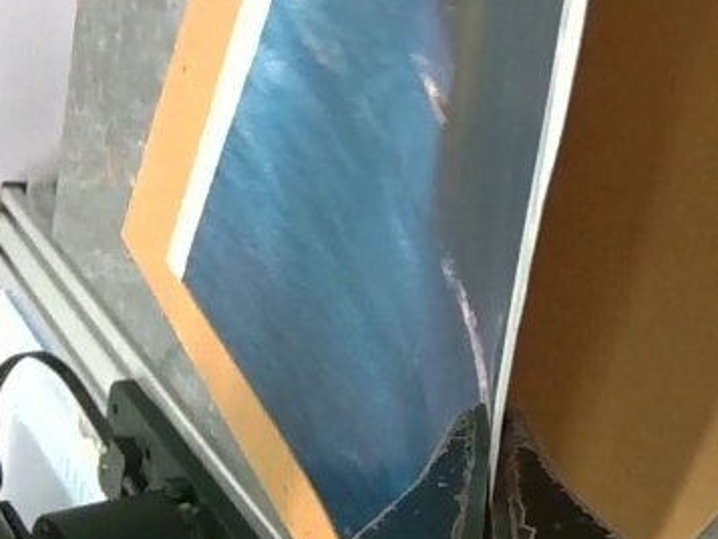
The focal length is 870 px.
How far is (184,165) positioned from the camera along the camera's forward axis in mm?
401

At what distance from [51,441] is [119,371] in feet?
0.373

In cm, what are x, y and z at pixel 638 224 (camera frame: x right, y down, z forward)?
(7.0, -1.2, 21.2)

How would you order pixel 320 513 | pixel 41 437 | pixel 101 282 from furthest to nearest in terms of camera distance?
pixel 41 437 → pixel 101 282 → pixel 320 513

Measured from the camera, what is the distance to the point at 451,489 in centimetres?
10.2

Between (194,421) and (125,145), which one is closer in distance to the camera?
(194,421)

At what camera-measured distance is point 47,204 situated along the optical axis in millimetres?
573

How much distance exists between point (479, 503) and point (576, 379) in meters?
0.140

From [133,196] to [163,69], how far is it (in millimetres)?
65

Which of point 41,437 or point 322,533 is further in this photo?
point 41,437

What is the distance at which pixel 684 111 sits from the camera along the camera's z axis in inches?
7.89

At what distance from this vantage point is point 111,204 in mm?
477

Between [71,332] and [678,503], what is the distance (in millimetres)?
406

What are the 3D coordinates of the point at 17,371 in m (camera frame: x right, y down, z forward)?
(-0.219, 0.068, 0.605)

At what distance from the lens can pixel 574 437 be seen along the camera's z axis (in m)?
0.231

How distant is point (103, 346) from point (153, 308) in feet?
0.227

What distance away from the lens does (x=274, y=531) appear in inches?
14.23

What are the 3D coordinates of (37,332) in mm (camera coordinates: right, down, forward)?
(-197, 41, 579)

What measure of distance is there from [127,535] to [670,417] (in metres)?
0.253

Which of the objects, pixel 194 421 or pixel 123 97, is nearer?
pixel 194 421

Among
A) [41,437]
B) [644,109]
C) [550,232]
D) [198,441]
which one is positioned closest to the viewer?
[644,109]

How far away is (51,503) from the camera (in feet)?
1.869

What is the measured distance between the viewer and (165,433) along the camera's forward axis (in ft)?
1.407
